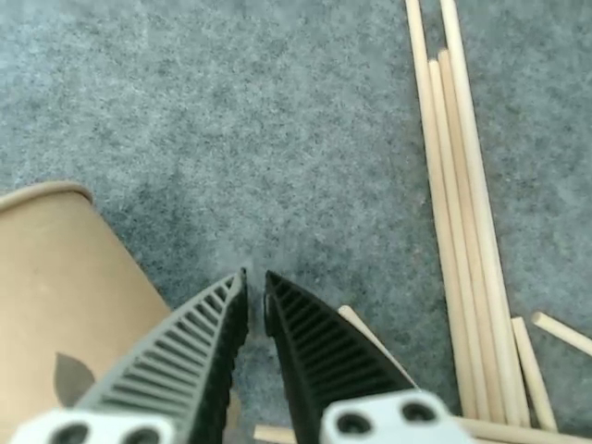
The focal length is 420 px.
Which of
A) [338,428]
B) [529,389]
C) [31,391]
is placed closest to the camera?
[338,428]

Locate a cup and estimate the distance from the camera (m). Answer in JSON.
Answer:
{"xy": [55, 278], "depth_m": 0.106}

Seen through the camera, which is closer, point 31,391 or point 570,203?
point 31,391

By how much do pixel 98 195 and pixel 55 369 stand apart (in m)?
0.088

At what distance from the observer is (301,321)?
0.349ft

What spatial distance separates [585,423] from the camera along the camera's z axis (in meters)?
0.167

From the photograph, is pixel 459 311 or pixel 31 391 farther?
pixel 459 311

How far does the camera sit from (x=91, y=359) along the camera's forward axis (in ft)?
0.330

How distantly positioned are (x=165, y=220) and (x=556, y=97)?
18.1 centimetres

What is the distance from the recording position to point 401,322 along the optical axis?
0.555ft

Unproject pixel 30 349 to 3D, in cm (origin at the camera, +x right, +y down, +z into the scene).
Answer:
(-6.1, 2.9, 9.6)

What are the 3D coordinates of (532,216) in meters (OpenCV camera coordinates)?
(0.102, -0.002, 0.180)

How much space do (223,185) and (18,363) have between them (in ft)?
0.319

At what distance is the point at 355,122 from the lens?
18.1 centimetres

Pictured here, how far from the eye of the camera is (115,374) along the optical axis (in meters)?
0.086

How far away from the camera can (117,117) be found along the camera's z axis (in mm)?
175

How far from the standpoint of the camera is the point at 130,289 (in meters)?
0.119

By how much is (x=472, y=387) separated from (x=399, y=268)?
5.3cm
